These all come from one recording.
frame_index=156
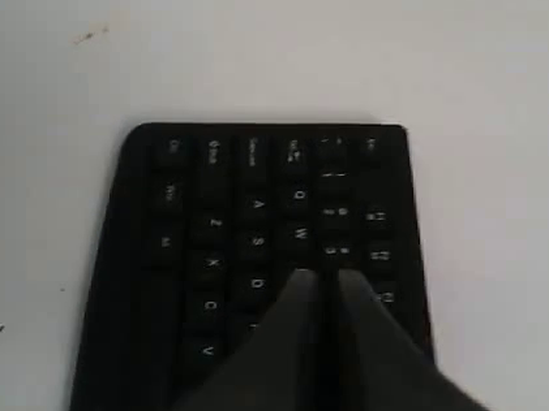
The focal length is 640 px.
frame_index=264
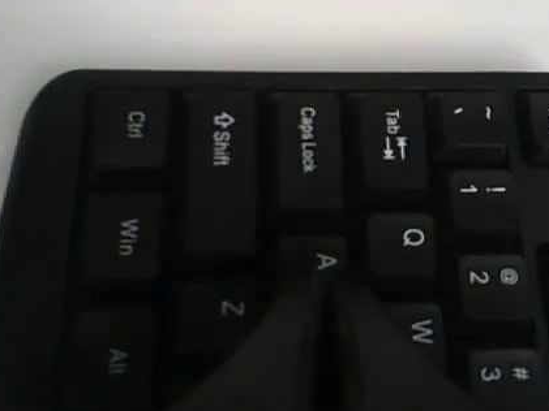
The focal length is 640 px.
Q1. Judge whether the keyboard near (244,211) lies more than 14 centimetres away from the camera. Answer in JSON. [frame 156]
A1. {"answer": true}

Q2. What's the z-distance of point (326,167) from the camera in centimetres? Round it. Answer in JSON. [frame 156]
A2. {"answer_cm": 30}

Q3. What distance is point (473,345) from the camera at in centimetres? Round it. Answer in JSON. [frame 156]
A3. {"answer_cm": 28}

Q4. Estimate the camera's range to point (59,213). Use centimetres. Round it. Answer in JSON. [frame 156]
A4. {"answer_cm": 31}

